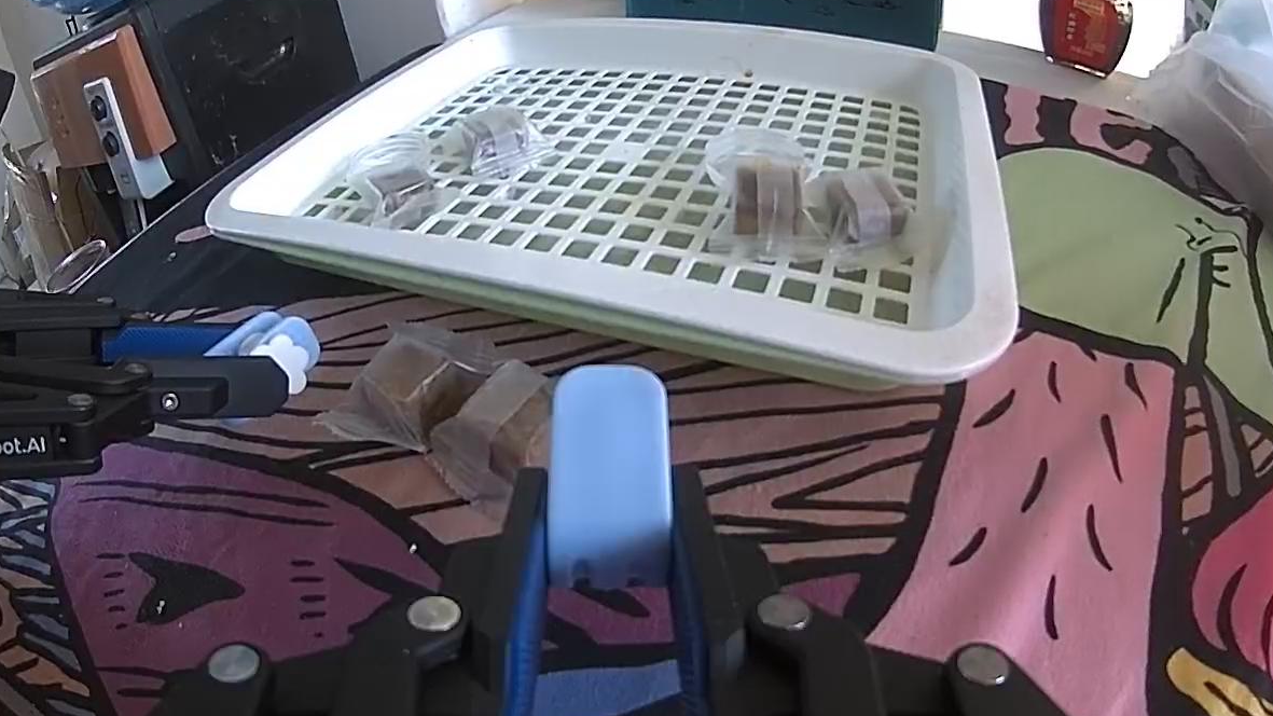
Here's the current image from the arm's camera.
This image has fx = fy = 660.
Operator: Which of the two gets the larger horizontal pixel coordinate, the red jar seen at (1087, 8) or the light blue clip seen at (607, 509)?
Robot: The red jar.
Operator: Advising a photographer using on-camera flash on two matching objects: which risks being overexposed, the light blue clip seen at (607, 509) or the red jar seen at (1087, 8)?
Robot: The light blue clip.
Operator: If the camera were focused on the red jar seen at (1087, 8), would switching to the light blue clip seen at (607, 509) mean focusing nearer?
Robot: Yes.
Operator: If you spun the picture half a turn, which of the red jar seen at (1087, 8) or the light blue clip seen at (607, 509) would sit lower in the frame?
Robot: The red jar.
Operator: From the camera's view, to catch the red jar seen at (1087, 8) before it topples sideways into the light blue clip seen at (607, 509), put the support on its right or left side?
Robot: Left.
